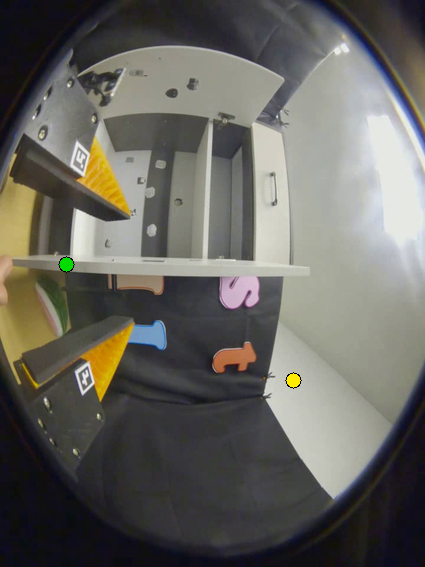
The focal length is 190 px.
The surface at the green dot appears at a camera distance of 193 mm.
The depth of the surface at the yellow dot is 1245 mm.
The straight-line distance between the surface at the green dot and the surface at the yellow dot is 1638 mm.
